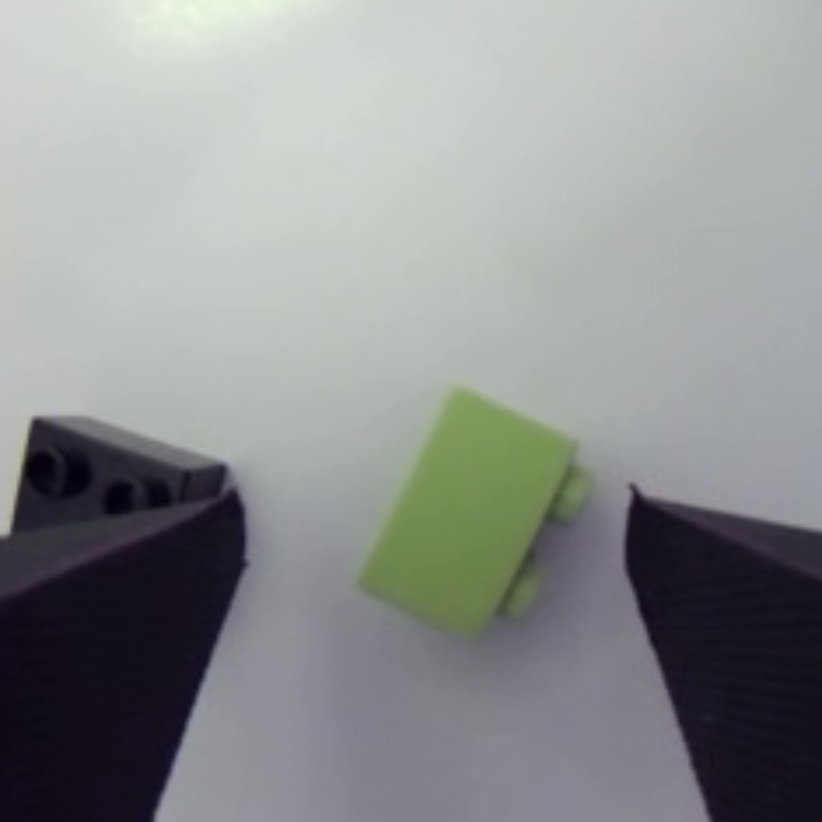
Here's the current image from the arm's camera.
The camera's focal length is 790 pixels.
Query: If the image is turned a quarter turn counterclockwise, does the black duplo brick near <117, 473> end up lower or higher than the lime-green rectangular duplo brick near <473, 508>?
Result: lower
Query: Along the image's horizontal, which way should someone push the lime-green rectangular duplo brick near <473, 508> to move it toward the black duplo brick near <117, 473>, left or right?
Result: left
